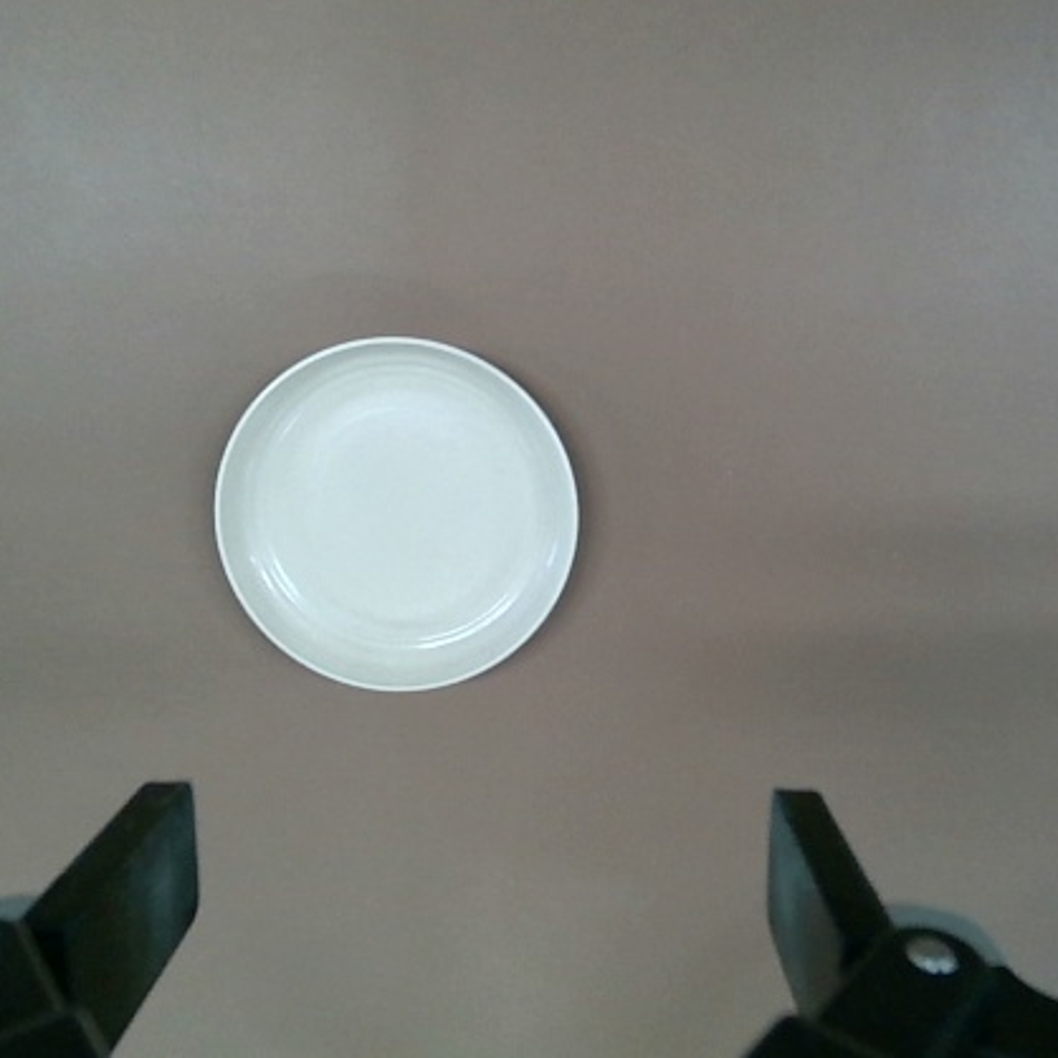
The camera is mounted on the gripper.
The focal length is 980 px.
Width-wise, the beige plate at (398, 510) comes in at 20.2 cm.
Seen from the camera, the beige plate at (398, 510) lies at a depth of 55.6 cm.
